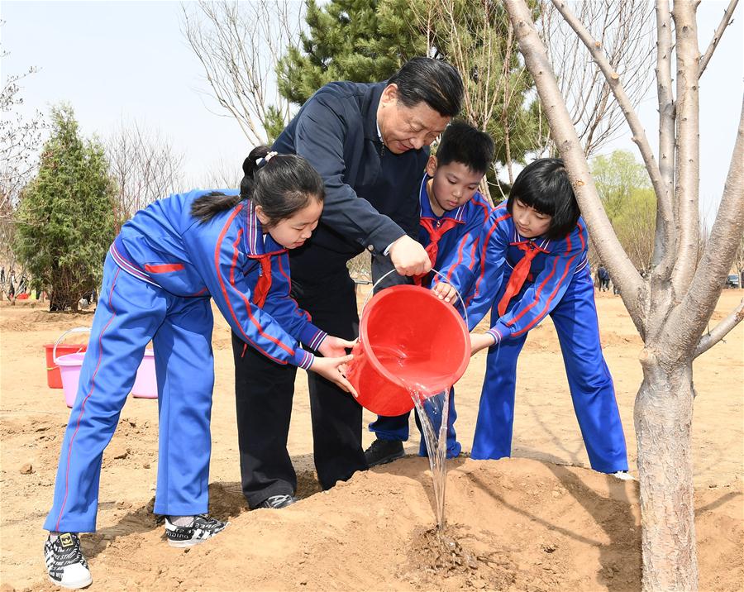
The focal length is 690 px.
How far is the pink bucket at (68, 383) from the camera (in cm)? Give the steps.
Opposite edges: (79, 352), (68, 407)
Actual size ≈ 39.9 cm
Apparent size = √((79 − 68)² + (407 − 352)²) = 56 px
Depth = focal length × actual size ÷ apparent size = 690 × 39.9 ÷ 56 = 491.6 cm
